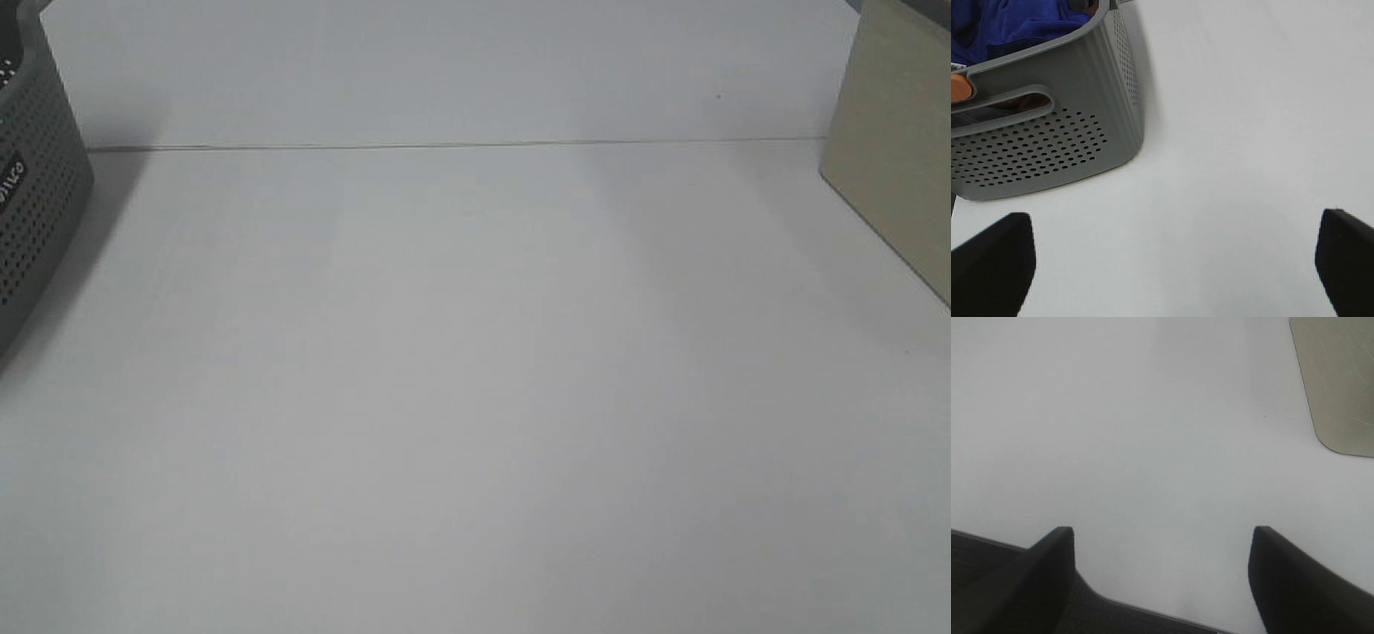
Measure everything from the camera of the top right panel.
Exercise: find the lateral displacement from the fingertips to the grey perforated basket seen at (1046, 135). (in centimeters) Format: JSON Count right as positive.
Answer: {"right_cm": -12.3}
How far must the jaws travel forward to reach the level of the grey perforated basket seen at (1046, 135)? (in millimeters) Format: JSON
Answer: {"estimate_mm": 252}
